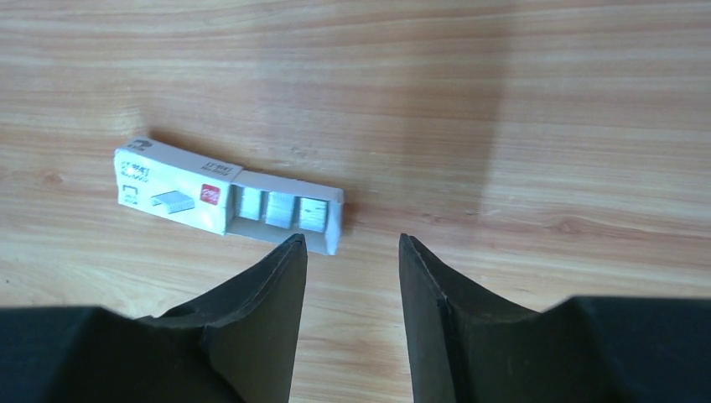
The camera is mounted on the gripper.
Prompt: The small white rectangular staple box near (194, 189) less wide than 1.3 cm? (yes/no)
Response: No.

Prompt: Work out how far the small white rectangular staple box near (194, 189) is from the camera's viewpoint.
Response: ~6.2 in.

